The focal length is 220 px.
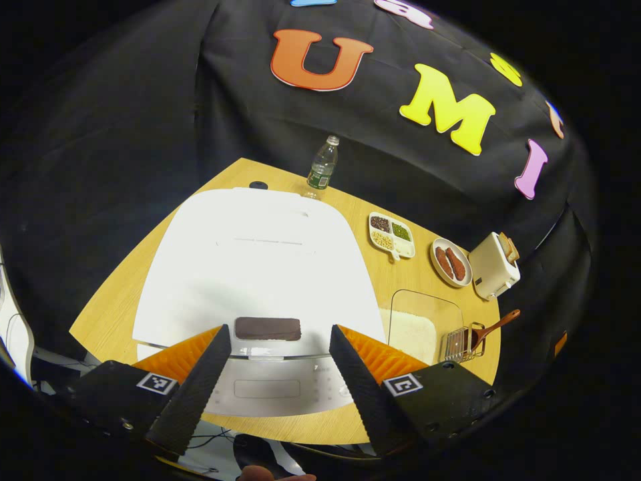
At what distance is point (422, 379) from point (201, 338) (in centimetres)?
12.8

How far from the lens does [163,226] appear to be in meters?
0.36

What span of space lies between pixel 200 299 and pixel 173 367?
76 mm

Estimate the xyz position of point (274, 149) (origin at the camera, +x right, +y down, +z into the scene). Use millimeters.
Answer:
(-146, -352, 656)

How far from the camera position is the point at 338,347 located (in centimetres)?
12.7

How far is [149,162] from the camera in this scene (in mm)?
511

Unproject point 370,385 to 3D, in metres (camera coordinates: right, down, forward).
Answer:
(0.027, 0.076, 0.076)

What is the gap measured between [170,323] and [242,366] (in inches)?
2.53

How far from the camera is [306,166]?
695 mm

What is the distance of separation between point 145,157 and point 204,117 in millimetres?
277

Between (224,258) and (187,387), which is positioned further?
(224,258)

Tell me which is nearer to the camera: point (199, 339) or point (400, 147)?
point (199, 339)

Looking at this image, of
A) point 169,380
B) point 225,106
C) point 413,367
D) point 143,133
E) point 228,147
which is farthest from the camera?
point 228,147

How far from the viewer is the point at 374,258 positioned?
0.49 metres

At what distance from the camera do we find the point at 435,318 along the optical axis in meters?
0.35

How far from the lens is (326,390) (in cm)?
12.0

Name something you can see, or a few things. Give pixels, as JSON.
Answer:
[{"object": "shut white rice cooker", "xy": [256, 267]}]

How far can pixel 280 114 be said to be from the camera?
1.859 ft
